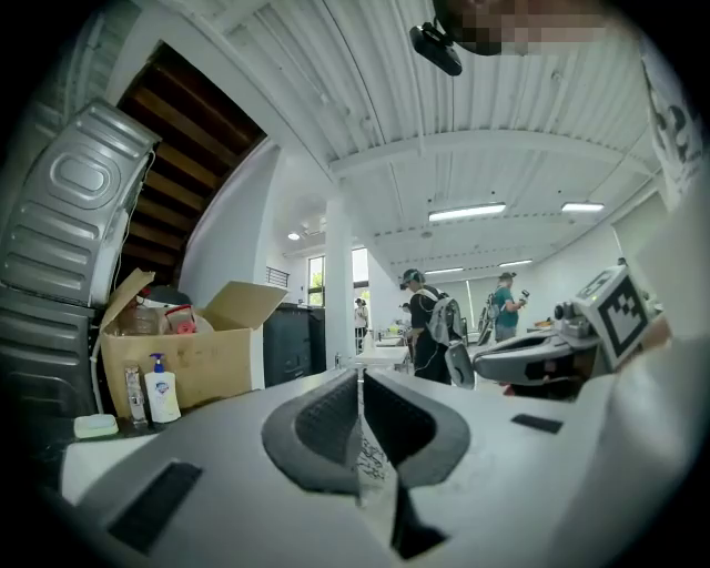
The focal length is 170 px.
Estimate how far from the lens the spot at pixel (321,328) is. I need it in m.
1.77m.
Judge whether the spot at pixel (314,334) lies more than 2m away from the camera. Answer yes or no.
No.
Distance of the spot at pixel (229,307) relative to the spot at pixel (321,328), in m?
1.10m.
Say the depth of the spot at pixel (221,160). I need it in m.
1.06m.
